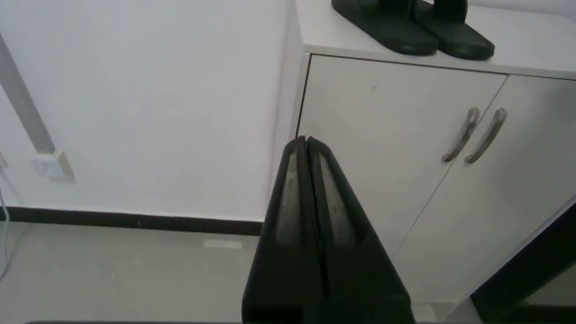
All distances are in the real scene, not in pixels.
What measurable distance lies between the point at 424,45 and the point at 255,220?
66.5cm

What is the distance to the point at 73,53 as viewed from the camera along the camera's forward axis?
55.7 cm

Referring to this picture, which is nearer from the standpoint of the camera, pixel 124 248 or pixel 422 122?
pixel 422 122

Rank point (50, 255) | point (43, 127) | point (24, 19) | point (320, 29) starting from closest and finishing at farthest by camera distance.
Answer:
1. point (320, 29)
2. point (24, 19)
3. point (43, 127)
4. point (50, 255)

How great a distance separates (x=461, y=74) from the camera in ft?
1.147

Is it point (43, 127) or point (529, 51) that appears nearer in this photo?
point (529, 51)

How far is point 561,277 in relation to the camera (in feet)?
2.176

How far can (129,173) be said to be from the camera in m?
0.747

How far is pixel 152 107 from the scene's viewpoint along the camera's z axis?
637mm

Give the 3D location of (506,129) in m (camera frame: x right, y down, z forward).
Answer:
(0.281, -0.042, 0.408)

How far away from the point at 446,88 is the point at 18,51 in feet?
2.326

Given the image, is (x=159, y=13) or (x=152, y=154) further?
(x=152, y=154)

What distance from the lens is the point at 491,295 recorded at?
2.707 feet

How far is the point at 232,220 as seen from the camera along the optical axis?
87.5cm

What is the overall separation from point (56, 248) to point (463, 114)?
3.184ft

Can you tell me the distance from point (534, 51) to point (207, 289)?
80.9 cm

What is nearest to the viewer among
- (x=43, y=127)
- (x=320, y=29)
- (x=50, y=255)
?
(x=320, y=29)

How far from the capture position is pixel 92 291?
74.9 centimetres

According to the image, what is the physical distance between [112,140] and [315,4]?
0.529 meters

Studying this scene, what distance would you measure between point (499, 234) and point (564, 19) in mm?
402

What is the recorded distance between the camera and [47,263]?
774mm

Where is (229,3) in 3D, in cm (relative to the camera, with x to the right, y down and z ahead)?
(-10.1, -27.0, 52.5)

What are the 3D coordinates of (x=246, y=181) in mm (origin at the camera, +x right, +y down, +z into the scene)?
(-107, 50, 784)
